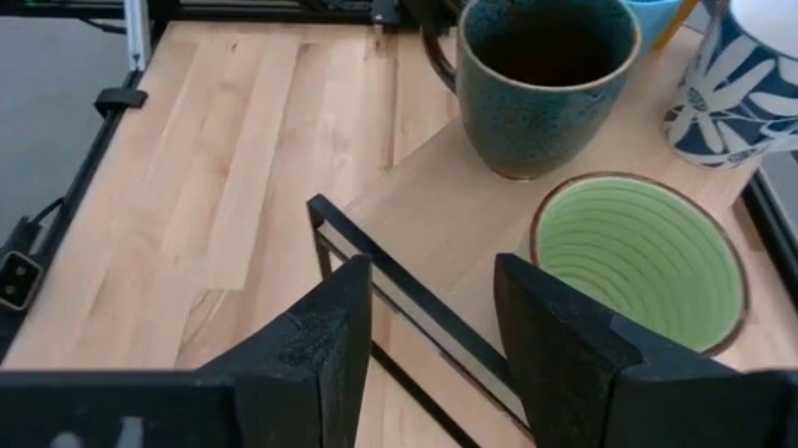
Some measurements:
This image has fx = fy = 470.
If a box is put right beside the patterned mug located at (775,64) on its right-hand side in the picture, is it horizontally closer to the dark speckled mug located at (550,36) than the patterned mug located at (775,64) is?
No
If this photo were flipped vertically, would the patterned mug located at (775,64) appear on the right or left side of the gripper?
Right
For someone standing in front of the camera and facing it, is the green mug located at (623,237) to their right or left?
Left
